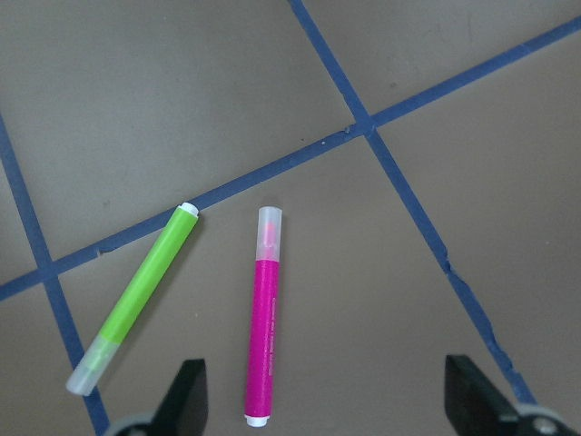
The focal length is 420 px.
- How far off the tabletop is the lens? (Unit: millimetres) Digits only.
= 279
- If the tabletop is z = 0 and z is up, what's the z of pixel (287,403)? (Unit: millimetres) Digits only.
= 0
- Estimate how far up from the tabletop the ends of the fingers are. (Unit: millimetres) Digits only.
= 110
